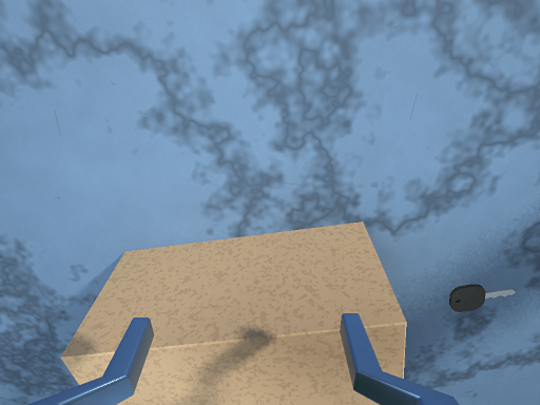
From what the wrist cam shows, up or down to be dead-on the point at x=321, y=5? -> Up
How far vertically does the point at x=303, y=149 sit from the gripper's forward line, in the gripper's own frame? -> Up: 3.1 cm
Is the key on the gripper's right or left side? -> Right
